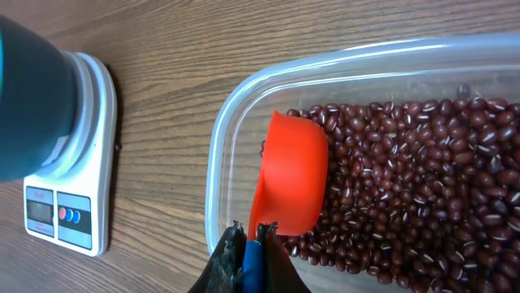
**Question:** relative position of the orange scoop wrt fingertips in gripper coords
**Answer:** right by 15 mm, then up by 14 mm, then forward by 27 mm

